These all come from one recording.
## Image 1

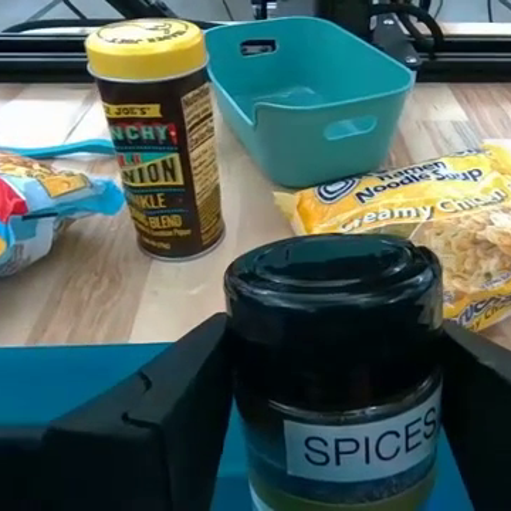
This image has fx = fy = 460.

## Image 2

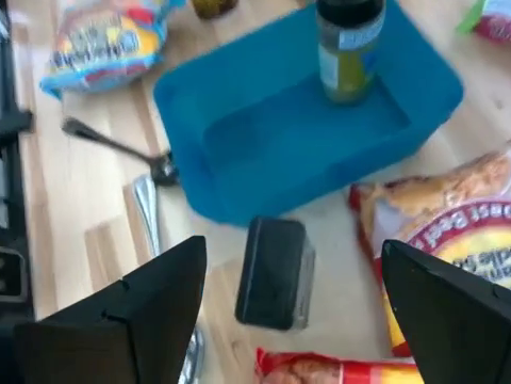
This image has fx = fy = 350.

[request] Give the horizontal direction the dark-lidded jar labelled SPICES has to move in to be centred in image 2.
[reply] left
